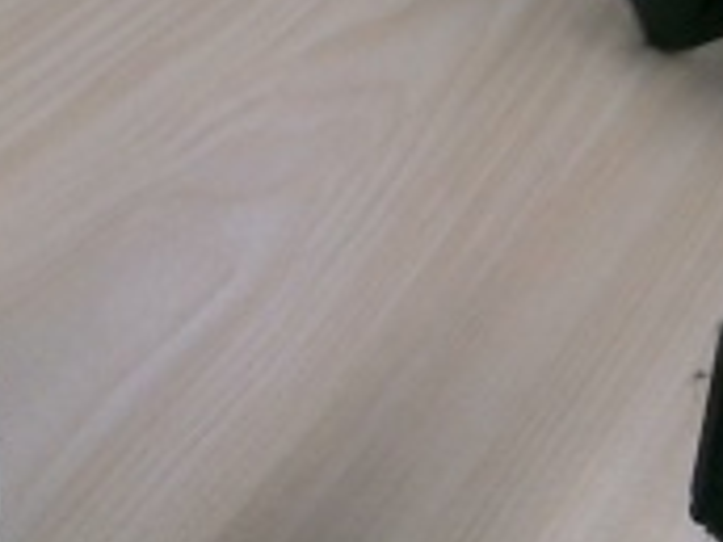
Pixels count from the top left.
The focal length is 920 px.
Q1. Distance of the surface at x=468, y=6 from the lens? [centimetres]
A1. 25.8 centimetres

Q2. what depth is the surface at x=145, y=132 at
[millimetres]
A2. 215 millimetres

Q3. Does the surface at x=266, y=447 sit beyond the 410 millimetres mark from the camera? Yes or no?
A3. no

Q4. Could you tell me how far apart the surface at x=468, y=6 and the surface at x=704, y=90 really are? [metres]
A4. 0.067 metres

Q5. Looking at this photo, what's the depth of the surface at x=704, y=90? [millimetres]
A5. 257 millimetres

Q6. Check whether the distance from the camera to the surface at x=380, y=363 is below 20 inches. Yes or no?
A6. yes

